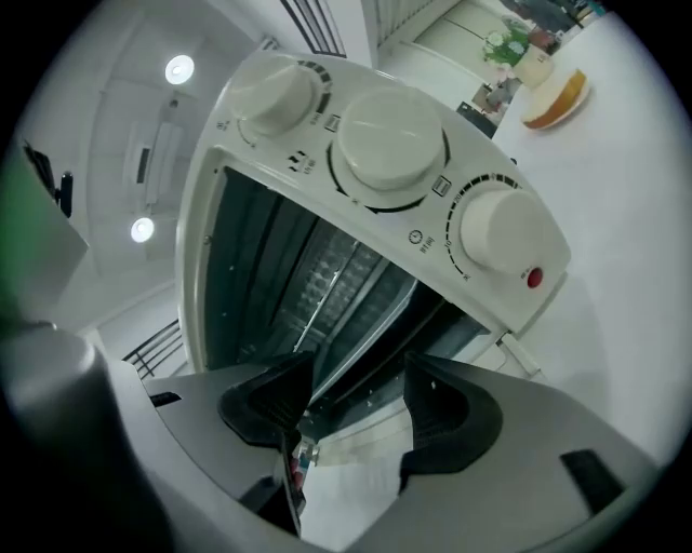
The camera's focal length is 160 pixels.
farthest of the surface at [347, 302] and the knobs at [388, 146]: the surface at [347, 302]
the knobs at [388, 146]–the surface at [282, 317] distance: 40.3 centimeters
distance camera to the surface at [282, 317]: 37.2 centimeters
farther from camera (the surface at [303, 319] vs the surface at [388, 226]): the surface at [303, 319]
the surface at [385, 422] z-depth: 13.3 centimeters
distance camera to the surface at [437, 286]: 8.0 centimeters
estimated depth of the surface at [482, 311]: 7.9 centimeters
